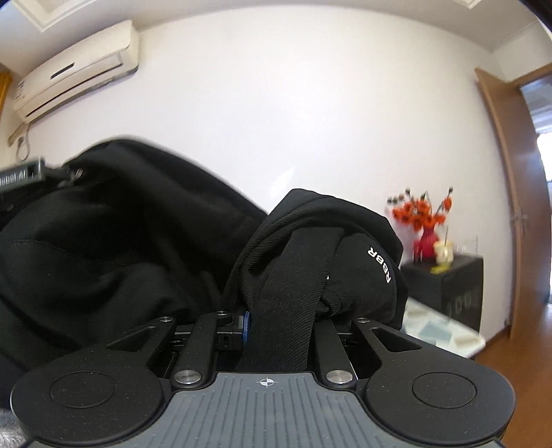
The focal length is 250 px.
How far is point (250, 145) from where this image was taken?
106.8cm

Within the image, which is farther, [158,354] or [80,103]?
[80,103]

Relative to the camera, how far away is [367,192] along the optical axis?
3.667 feet

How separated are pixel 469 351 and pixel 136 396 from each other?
2.795ft

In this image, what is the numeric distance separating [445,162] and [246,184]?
1.108 metres

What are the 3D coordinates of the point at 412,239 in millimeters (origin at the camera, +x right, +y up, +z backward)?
(755, 0, -1145)

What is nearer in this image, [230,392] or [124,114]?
[230,392]

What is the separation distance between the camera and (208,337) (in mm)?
75

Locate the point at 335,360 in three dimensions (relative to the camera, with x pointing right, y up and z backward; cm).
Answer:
(2.0, -3.2, -6.2)

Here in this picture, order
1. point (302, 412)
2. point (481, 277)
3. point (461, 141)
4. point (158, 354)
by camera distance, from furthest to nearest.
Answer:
point (461, 141) > point (481, 277) > point (158, 354) > point (302, 412)

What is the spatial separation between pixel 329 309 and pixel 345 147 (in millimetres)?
1157

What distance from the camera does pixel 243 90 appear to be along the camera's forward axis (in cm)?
104.5

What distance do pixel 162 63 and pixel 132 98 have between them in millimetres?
231

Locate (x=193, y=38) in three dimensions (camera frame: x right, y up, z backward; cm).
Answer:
(-35.2, 103.8, -100.2)

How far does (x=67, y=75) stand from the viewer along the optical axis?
0.806 m

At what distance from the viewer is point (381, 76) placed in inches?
42.50

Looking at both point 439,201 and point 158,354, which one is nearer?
point 158,354

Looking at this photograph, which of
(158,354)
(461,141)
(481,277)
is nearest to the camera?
(158,354)

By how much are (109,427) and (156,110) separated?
1.263 m

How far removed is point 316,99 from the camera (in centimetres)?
106.9

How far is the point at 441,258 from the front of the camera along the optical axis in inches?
36.05

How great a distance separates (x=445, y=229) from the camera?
1.158m

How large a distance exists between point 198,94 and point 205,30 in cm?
43.2
